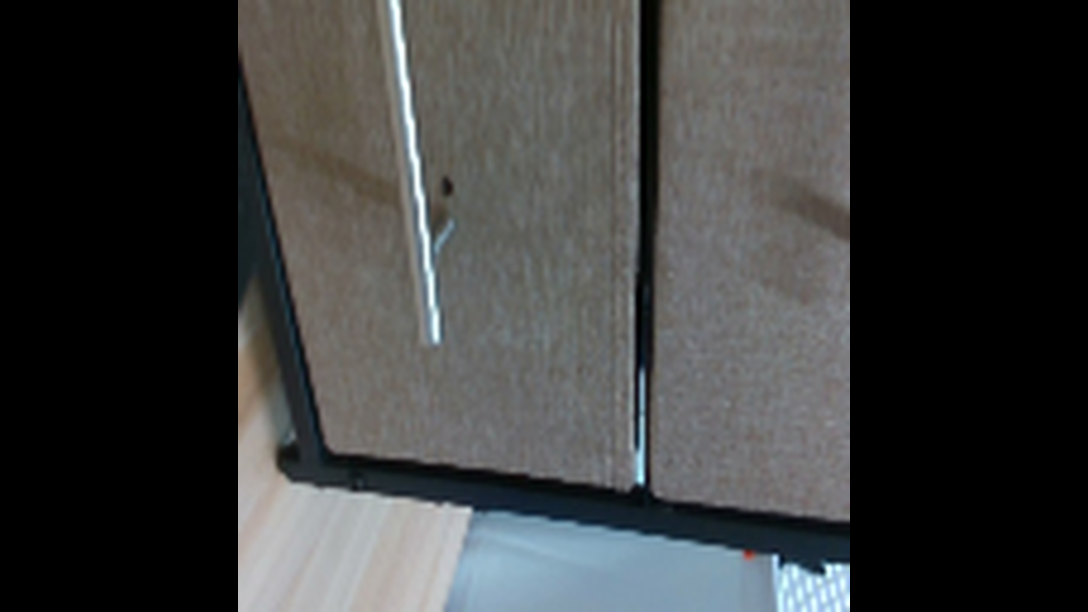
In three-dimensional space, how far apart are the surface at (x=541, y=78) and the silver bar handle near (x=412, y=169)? 68 mm
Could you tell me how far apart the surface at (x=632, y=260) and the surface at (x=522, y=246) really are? 55 mm
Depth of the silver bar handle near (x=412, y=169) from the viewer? 277 mm
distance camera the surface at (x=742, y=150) 257 mm
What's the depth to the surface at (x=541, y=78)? 265 mm
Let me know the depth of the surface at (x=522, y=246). 296 mm
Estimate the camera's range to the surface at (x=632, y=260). 287 mm
